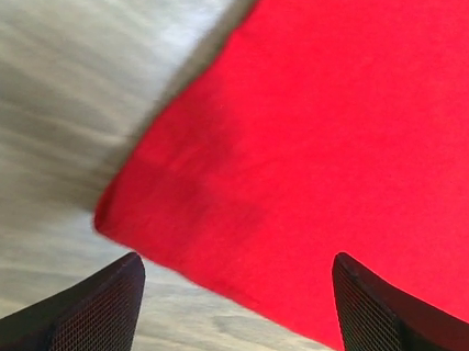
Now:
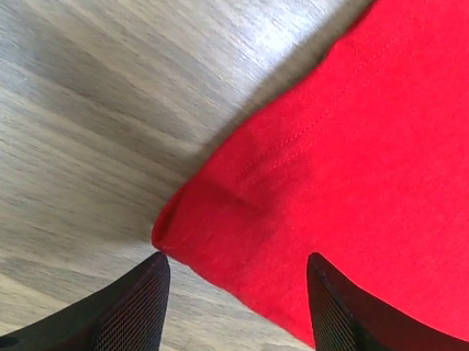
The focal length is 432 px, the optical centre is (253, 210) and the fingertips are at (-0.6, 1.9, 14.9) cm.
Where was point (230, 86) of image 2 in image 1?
[144, 81]
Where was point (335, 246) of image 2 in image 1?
[263, 216]
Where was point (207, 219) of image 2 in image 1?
[142, 204]
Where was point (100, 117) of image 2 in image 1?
[27, 121]
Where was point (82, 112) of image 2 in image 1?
[10, 117]
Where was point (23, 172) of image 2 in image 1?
out of view
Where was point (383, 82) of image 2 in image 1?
[280, 64]
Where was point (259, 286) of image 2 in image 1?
[201, 262]
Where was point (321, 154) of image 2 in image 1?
[236, 133]
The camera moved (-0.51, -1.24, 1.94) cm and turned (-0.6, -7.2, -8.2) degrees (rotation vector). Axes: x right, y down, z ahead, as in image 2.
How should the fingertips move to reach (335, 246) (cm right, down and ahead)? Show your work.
Match in image 1: (263, 216)
Lens distortion: small
Without the rotation = (263, 216) rotated by (0.6, 7.2, 8.2) degrees = (317, 217)
Shift in y = 217 - 246 = -29 px
Pixels from centre = 217 - 210 = 7 px
Depth = (focal length · move down - pixels from centre · move ahead) / shift = (432 · (-1.24) - 7 · 1.94) / (-29) = (-535.68 - 13.58) / (-29) = -549.26 / (-29) = 18.9 cm
Right of the camera = (x - centre x) · depth / focal length = (335 - 253) · 18.9 / 432 = 3.6 cm
Down from the camera = (y - centre y) · depth / focal length = (246 - 210) · 18.9 / 432 = 1.6 cm
Offset = (right, down, depth) - fingertips = (3.6, 1.6, 18.9) - (-0.6, 1.9, 14.9) = (4.2, -0.3, 4.0) cm
Would the fingertips close on that exact spot? no
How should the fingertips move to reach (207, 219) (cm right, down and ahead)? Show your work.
Match in image 1: (142, 204)
Lens distortion: small
Without the rotation = (142, 204) rotated by (0.6, 7.2, 8.2) degrees = (200, 188)
Shift in y = 188 - 219 = -31 px
Pixels from centre = 188 - 210 = -22 px
Depth = (focal length · move down - pixels from centre · move ahead) / shift = (432 · (-1.24) - (-22) · 1.94) / (-31) = (-535.68 - (-42.68)) / (-31) = -493 / (-31) = 15.9 cm
Right of the camera = (x - centre x) · depth / focal length = (207 - 253) · 15.9 / 432 = -1.7 cm
Down from the camera = (y - centre y) · depth / focal length = (219 - 210) · 15.9 / 432 = 0.3 cm
Offset = (right, down, depth) - fingertips = (-1.7, 0.3, 15.9) - (-0.6, 1.9, 14.9) = (-1.1, -1.6, 1.0) cm
Would the fingertips close on that exact spot? no
